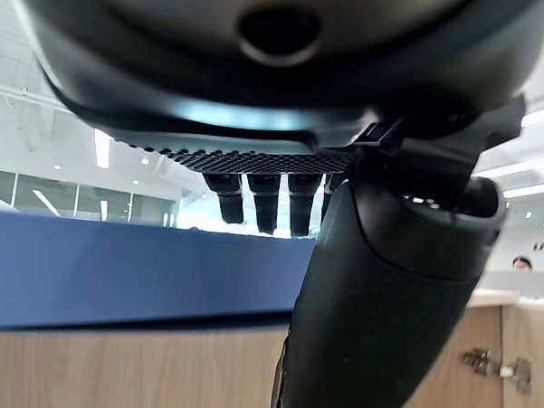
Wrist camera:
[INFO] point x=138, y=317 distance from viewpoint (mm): 96
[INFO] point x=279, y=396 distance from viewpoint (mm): 84
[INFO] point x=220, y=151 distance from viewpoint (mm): 74
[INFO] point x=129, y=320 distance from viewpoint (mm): 96
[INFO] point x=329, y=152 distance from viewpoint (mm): 73
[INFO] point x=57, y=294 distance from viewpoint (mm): 97
